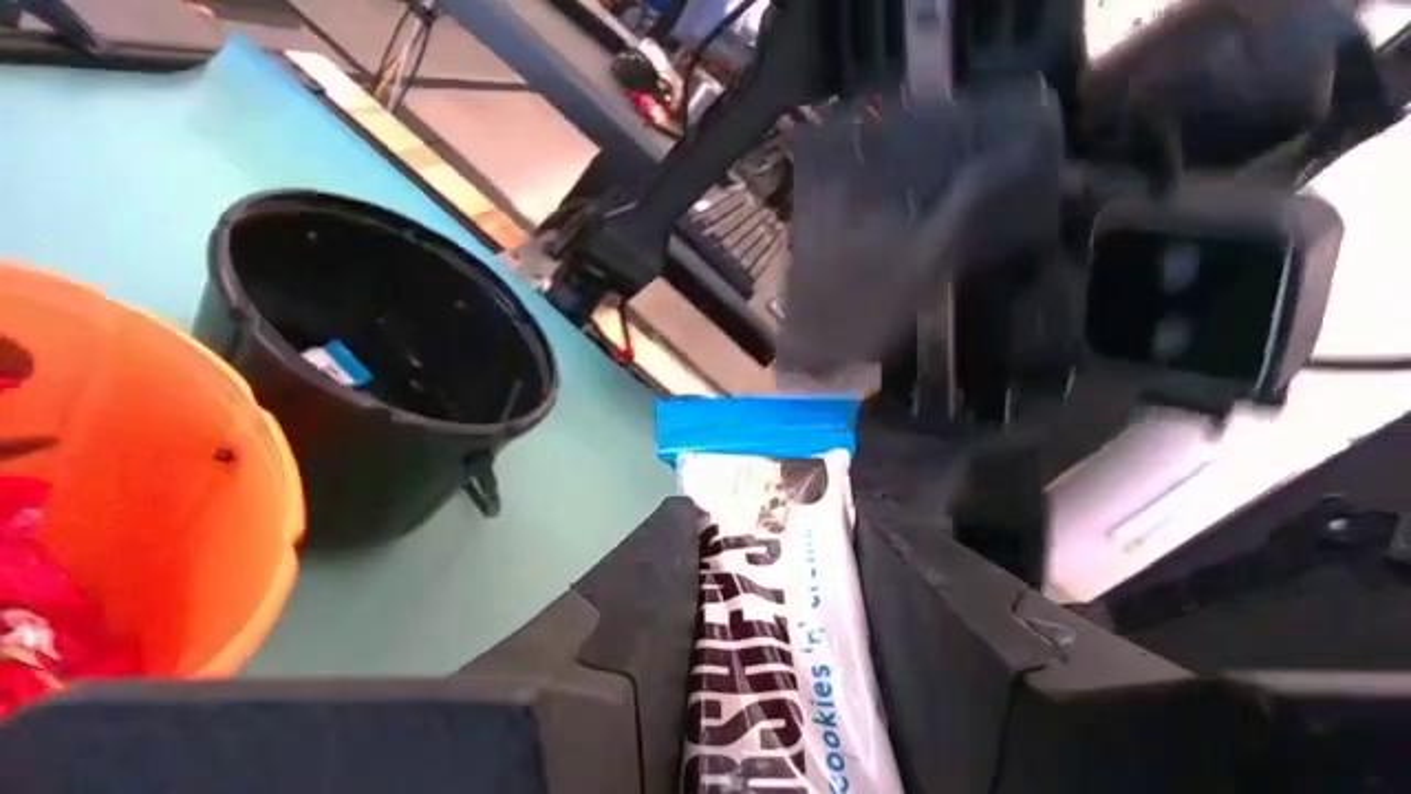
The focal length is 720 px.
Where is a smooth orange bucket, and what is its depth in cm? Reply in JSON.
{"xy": [173, 517], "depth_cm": 26.9}
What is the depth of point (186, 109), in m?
0.574
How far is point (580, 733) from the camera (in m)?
0.042
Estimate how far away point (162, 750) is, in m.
0.036
